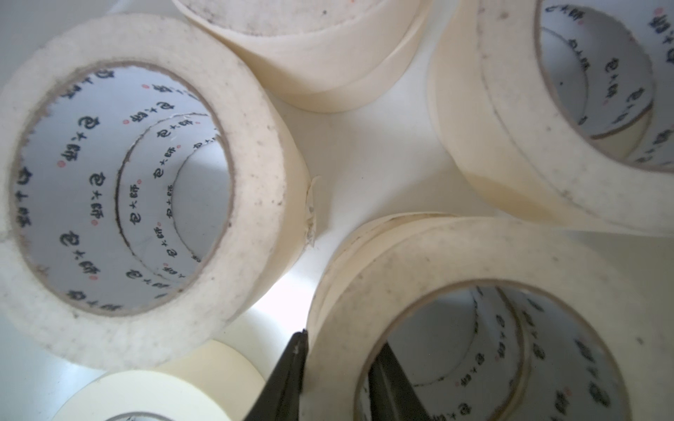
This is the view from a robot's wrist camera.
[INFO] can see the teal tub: 0
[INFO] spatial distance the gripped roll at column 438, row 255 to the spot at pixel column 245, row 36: 0.091 m
